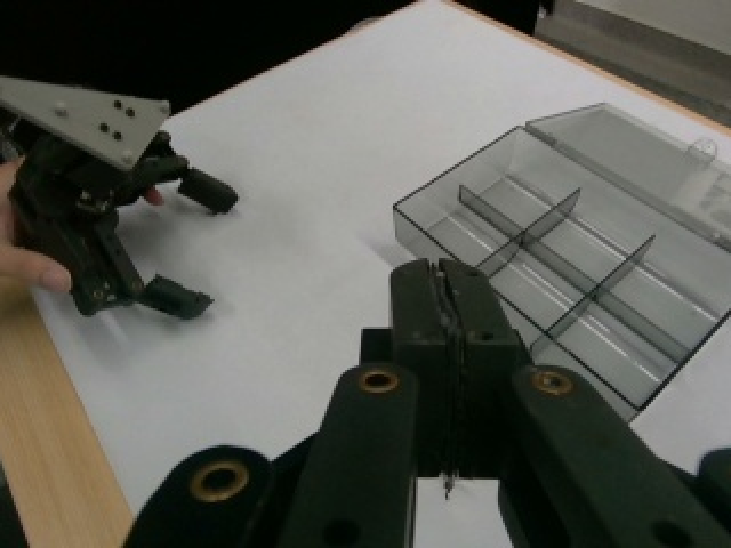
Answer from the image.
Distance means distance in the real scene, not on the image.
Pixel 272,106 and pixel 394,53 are fourteen centimetres apart.
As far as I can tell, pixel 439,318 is nine centimetres from the camera.
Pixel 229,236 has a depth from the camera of thirty-eight centimetres.
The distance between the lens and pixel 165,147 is thirty-seven centimetres.
